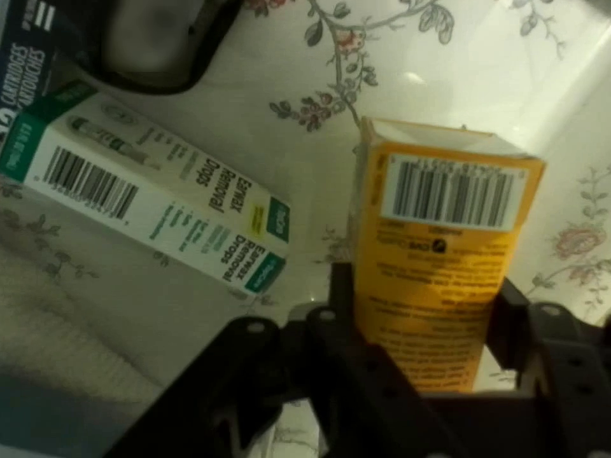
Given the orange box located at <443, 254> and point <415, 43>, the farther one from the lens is point <415, 43>.
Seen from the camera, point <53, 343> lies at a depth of 21 cm.
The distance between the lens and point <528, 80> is 20 cm.
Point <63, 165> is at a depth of 17 cm.
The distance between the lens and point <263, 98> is 20 cm.
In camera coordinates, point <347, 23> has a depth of 19 cm.
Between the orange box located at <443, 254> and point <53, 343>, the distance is 18 cm.
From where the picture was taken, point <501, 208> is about 13 cm away.
